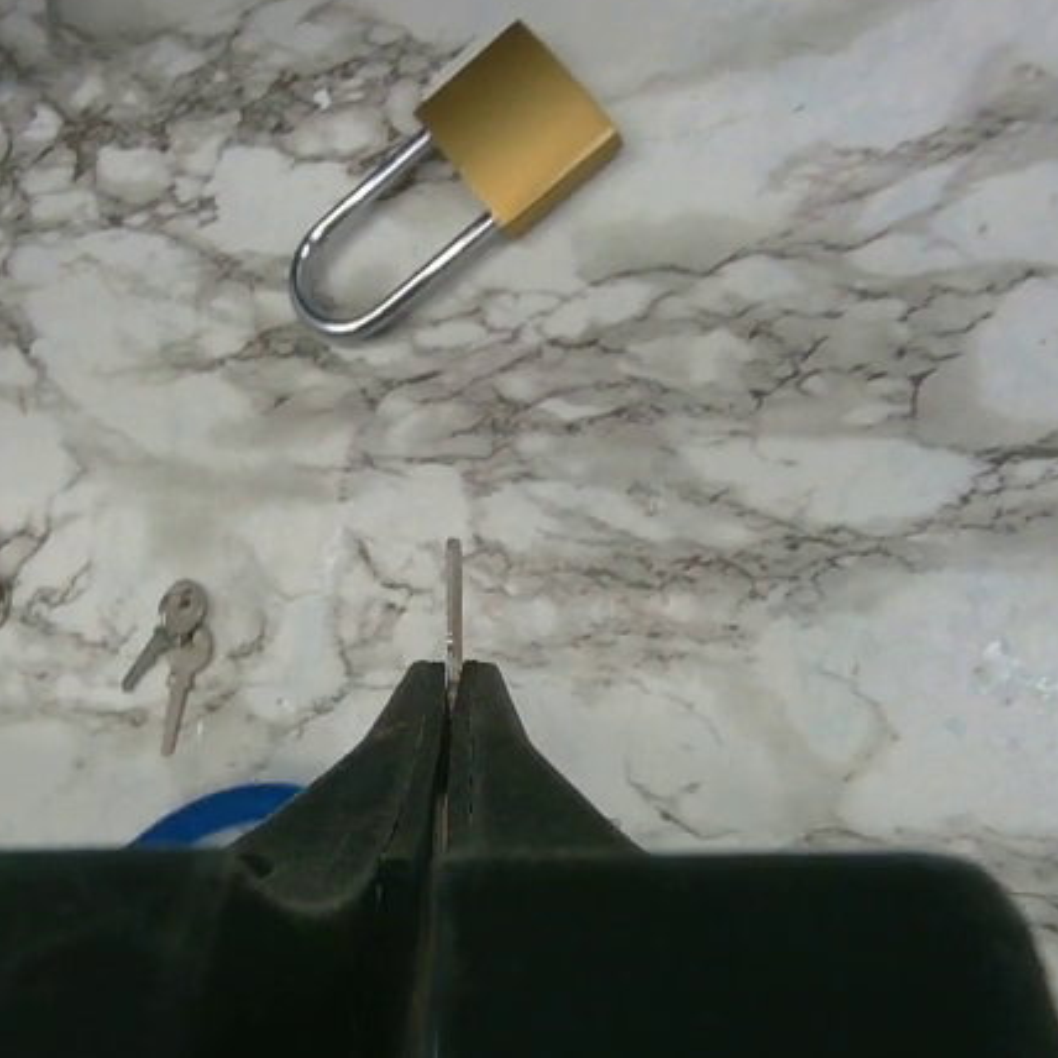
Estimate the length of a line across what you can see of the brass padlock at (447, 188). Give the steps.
Real size ≈ 11.3 cm
Endpoints: (300, 315), (574, 80)
Apparent size = √((574 − 300)² + (315 − 80)²) = 361 px
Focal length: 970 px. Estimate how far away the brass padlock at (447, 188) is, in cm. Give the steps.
Distance = focal length × real size ÷ apparent size = 970 × 11.3 ÷ 361 = 30.4 cm
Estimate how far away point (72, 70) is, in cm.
39.3
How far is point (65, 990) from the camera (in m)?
0.03
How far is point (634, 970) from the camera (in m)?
0.03
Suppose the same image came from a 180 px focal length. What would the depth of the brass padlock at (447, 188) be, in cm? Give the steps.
Distance = focal length × real size ÷ apparent size = 180 × 11.3 ÷ 361 = 5.6 cm
